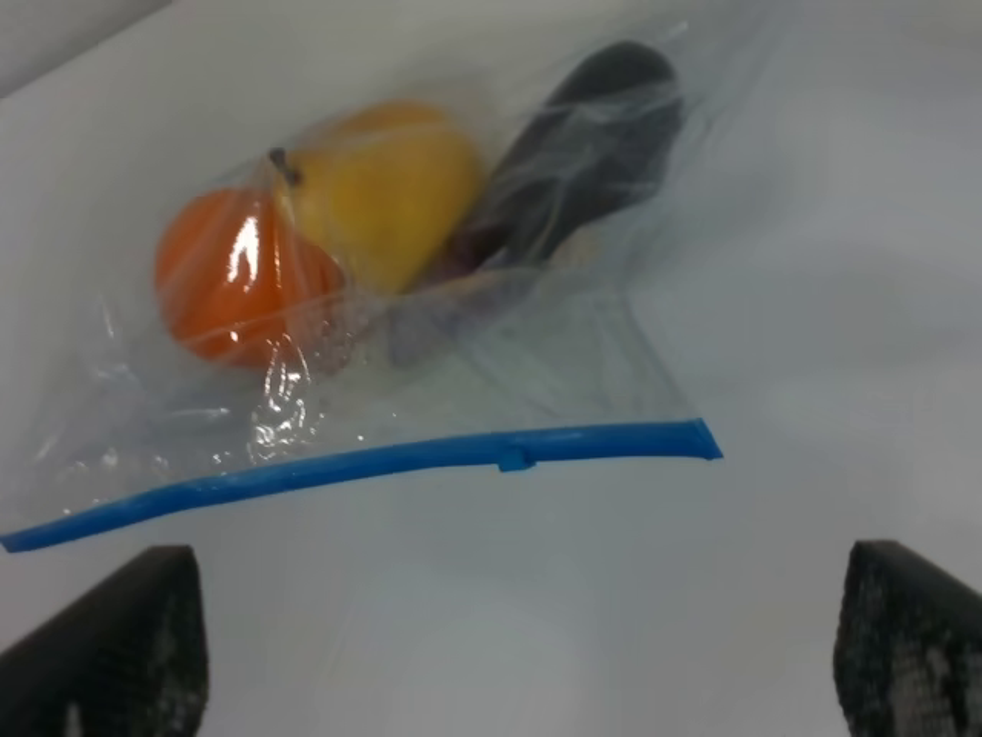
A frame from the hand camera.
how much left or right till im lined up with the orange ball-shaped fruit at (240, 284)
A rough figure will do.
Answer: Left 9 cm
Break down the path from the hand to the yellow pear at (379, 191) into its three gripper-frame parts. A rough figure will do.
Answer: Left 3 cm; up 1 cm; forward 21 cm
What distance along the pointing axis separates the jaws from the bag at (393, 298)? A rough figure will do.
Answer: 21 cm
Does the ray from the fingers go within 2 cm of the bag at (393, 298)? Write 1 for yes and 0 for no.
Answer: 0
Compute the distance from the fingertips to the blue zipper strip at (513, 452). A rough figure will do.
Answer: 19 cm
